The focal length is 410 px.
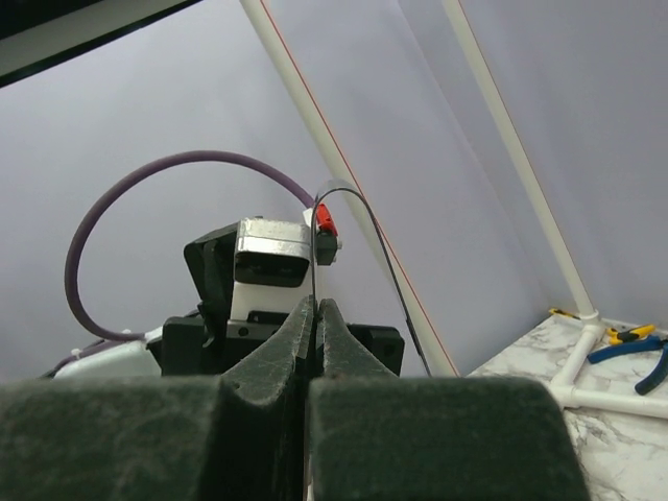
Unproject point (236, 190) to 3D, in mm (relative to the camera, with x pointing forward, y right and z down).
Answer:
(785, -193, -121)

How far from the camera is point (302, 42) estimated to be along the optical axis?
2.658ft

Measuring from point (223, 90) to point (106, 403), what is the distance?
83.1 cm

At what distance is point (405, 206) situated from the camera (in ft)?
2.87

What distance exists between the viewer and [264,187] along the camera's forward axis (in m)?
0.80

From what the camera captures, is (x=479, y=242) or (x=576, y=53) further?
(x=479, y=242)

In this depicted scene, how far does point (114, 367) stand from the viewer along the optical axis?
1.322 feet

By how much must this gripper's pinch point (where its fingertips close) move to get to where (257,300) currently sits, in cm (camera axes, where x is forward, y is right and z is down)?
(10.1, -4.3, 0.9)

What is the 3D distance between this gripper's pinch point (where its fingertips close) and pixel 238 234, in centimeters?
9.6

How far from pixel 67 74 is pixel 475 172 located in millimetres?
820

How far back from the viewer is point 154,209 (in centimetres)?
75.2

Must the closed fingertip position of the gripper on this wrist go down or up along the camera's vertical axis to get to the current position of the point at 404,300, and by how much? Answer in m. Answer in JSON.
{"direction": "down", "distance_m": 0.037}

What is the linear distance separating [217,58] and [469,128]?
0.53 m

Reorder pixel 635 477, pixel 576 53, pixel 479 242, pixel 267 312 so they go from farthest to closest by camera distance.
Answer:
1. pixel 479 242
2. pixel 576 53
3. pixel 635 477
4. pixel 267 312

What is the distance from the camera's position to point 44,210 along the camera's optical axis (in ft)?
2.33

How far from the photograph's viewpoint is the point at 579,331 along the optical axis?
0.81 m

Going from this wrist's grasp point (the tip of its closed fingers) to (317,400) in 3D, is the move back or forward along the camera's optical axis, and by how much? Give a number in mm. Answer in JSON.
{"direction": "back", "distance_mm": 117}

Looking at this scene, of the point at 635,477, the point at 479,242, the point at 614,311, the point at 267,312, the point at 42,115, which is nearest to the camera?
the point at 267,312

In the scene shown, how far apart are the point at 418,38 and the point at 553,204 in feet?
1.46

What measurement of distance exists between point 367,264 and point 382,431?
2.725 feet

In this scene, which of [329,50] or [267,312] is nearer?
[267,312]

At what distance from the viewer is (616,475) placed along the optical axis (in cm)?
51.2

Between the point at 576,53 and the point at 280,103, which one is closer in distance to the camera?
the point at 576,53

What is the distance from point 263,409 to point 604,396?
0.72m

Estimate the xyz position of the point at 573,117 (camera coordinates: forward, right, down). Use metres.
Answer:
(0.649, 0.379, -0.218)

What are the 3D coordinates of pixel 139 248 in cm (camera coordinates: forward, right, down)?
(74.9, -36.4, -0.8)

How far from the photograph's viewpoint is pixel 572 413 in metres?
0.64
